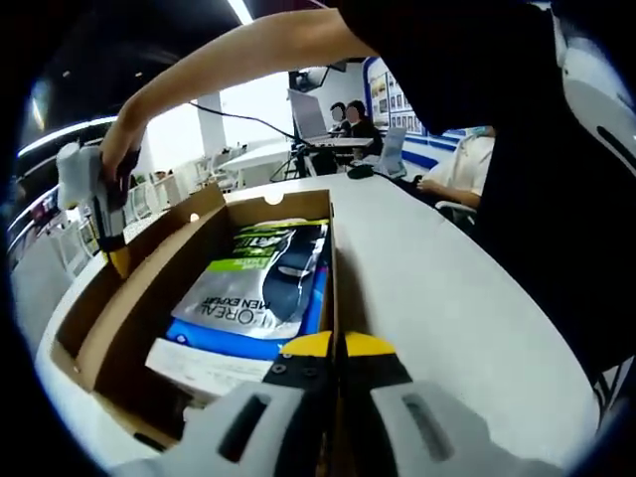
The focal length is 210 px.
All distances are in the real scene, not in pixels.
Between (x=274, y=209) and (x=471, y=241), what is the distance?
1.020 ft

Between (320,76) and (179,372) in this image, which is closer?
(179,372)

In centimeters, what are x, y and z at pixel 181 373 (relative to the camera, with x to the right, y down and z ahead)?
(-9.1, 7.9, 8.4)

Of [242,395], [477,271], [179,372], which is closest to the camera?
[242,395]

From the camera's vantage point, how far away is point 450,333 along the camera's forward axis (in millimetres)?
165

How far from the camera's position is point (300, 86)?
4.157 feet

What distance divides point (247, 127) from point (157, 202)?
2.266 meters

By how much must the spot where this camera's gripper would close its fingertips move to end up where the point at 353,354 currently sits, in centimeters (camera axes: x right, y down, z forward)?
(1.3, 0.1, -3.6)

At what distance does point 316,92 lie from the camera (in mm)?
3411

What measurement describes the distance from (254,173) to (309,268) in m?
2.169

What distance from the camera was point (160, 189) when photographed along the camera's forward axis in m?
2.923

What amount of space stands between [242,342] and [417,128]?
2639mm

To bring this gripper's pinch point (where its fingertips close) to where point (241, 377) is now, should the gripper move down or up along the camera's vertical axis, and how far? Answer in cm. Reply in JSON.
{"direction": "down", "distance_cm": 2.1}

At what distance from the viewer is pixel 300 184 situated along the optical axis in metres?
0.658

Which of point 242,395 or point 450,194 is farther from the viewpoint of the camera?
point 450,194

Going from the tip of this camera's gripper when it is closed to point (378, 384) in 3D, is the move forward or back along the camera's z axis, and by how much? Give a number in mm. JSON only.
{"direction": "back", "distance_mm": 60}

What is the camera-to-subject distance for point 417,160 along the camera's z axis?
218.8 cm

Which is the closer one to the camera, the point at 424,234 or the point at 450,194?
the point at 424,234

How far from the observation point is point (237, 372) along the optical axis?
91 mm

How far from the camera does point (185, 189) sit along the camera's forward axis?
132.44 inches

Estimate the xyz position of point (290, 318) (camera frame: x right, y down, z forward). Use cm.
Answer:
(-2.6, 4.9, 12.9)

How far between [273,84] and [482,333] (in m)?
4.413

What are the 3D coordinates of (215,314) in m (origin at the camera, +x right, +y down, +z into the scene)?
(-0.087, 0.053, 0.133)

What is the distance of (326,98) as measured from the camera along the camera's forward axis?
351.5 cm

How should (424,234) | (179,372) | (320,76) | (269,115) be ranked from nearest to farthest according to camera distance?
(179,372), (424,234), (320,76), (269,115)

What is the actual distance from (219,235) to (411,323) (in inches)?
9.85

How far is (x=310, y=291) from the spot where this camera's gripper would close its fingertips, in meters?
0.033
